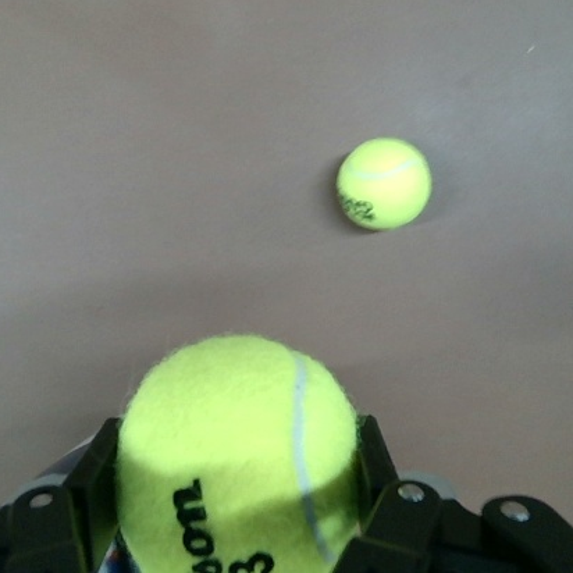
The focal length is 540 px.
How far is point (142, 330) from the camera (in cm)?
45.2
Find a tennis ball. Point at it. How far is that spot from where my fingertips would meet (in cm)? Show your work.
Where the fingertips would meet: at (240, 437), depth ~ 16.4 cm
Tennis ball: at (239, 434), depth ~ 12.3 cm
Ahead = object depth - fingertip depth = 12.3 - 16.4 = -4.1 cm
Right of the fingertips ~ 0.3 cm
Down from the fingertips ~ -1.5 cm
Total distance = sqrt(ahead**2 + right**2 + down**2) = sqrt((-4.1)**2 + 0.3**2 + (-1.5)**2) = 4.4 cm
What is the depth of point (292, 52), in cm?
43.2
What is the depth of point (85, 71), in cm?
43.9
